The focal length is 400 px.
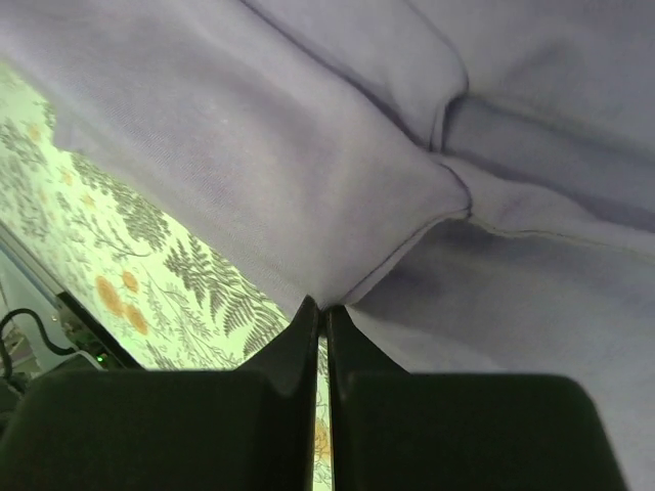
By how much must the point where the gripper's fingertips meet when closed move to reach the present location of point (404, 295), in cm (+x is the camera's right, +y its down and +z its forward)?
(3.1, -0.2, 0.5)

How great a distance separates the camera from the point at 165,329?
304 mm

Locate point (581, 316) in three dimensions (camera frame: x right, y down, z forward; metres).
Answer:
(0.078, 0.020, 0.122)

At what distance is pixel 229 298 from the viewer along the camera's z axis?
0.770 feet

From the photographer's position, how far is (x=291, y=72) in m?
0.131

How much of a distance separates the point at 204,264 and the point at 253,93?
0.128 meters

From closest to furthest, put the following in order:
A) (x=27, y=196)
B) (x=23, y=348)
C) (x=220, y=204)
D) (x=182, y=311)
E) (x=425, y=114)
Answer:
(x=425, y=114) < (x=220, y=204) < (x=182, y=311) < (x=27, y=196) < (x=23, y=348)

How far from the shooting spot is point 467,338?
0.488ft

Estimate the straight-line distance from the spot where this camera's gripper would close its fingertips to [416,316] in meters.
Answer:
0.037

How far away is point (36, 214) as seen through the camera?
37.9 centimetres

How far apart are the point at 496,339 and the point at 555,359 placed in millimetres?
19

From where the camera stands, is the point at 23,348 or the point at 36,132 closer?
the point at 36,132

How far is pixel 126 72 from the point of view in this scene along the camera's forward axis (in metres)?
0.146

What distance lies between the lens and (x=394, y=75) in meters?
0.123

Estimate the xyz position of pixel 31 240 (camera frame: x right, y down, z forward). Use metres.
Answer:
(-0.313, -0.010, 0.420)

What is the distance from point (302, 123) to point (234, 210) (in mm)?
38

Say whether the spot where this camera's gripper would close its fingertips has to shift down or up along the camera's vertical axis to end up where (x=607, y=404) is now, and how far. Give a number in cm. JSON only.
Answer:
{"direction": "down", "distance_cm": 3.1}

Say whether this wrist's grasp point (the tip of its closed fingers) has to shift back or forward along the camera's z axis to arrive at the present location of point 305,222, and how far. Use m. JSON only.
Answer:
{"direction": "back", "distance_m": 0.020}

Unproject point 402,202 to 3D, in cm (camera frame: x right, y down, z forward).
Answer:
(2.2, -1.4, 11.7)

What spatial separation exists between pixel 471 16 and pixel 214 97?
0.278ft

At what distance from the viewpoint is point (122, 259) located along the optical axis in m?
0.302

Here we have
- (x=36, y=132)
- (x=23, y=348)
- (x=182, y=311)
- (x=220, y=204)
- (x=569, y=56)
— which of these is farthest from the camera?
(x=23, y=348)

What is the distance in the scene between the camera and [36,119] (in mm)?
298

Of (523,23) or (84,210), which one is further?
(84,210)

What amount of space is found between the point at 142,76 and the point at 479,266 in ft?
0.449

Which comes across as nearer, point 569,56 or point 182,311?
point 569,56

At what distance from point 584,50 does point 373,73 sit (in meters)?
0.056
